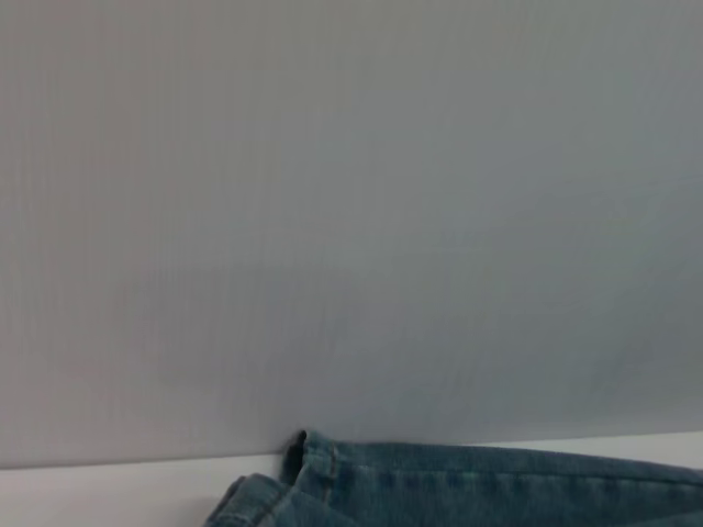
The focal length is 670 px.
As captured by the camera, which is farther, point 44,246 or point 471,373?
point 471,373

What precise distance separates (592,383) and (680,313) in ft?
0.187

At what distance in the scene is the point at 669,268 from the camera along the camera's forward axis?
0.307 metres

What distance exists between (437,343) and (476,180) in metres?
0.088

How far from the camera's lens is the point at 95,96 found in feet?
0.682

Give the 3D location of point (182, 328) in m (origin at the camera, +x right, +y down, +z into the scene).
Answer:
(-0.066, 0.026, 0.276)

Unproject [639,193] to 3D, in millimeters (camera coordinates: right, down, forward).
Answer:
(120, -30, 275)

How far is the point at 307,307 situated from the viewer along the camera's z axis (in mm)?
281

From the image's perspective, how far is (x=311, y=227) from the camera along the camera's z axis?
255 mm

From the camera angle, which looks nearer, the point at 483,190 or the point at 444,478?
the point at 483,190

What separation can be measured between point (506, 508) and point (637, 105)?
0.213 meters

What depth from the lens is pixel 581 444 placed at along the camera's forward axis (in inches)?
15.17

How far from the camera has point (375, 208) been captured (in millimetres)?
255

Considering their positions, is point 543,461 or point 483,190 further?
point 543,461

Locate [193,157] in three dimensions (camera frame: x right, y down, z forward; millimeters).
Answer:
(-51, -37, 227)

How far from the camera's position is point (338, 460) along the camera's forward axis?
34.7 centimetres

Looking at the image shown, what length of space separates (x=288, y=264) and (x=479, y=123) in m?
0.090

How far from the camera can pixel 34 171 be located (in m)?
0.220

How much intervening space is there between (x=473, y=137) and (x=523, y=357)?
0.434 ft

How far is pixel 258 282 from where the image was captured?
268 mm

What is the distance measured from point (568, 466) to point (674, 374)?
7.5 cm
